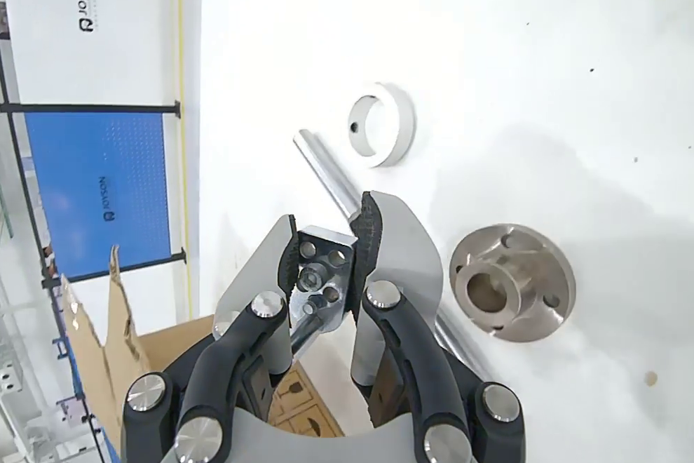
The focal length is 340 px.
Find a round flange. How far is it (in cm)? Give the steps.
Location: (512, 279)
Edges: (466, 235), (557, 327)
Span in pixels = √((557 − 466)² + (327 − 235)²) = 129 px
True span ≈ 5.6 cm
Depth = focal length × true span ÷ span in pixels = 340 × 5.6 ÷ 129 = 14.8 cm
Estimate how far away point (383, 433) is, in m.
0.063
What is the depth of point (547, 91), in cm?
13.4
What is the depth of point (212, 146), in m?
0.459
